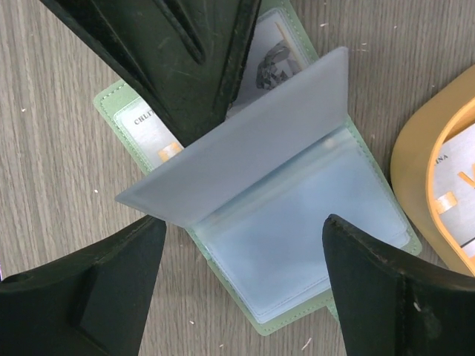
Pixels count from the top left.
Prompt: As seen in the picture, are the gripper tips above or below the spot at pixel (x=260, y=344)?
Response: In the picture, the gripper tips are above the spot at pixel (x=260, y=344).

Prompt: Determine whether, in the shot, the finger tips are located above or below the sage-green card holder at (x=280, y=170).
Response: In the shot, the finger tips are below the sage-green card holder at (x=280, y=170).

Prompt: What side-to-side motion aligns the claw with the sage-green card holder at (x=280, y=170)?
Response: It's 2.0 centimeters right.

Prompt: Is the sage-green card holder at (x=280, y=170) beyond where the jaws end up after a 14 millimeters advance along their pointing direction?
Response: Yes

